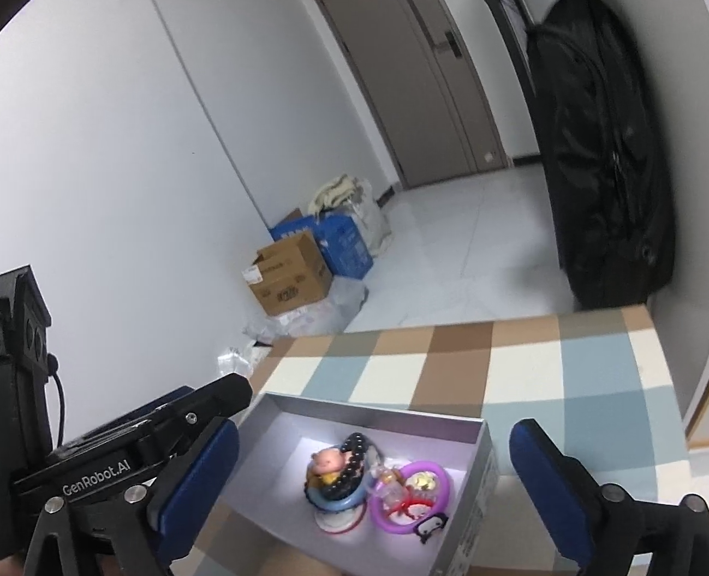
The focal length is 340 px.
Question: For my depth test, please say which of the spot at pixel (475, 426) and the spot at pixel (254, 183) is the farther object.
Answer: spot at pixel (254, 183)

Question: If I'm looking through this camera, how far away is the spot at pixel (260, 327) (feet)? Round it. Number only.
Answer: 4

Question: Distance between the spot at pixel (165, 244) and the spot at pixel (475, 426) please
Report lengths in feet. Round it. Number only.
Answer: 4

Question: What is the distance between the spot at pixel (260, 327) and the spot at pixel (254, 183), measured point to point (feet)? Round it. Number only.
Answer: 2

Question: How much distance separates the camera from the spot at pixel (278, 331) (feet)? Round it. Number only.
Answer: 4

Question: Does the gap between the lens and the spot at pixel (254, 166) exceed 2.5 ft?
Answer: yes

